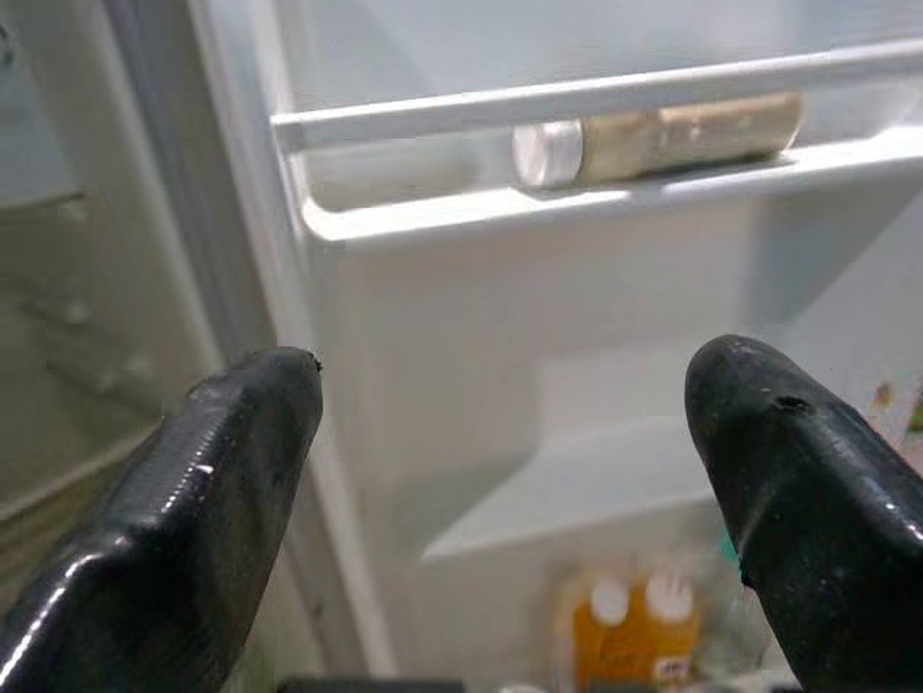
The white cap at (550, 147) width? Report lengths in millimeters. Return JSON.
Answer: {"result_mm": 30}
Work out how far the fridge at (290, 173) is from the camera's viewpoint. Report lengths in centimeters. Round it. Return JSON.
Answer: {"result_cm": 22}
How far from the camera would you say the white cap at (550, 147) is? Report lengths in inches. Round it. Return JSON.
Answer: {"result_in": 10}
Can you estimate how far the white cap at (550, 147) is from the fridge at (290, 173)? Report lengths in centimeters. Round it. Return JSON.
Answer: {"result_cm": 11}
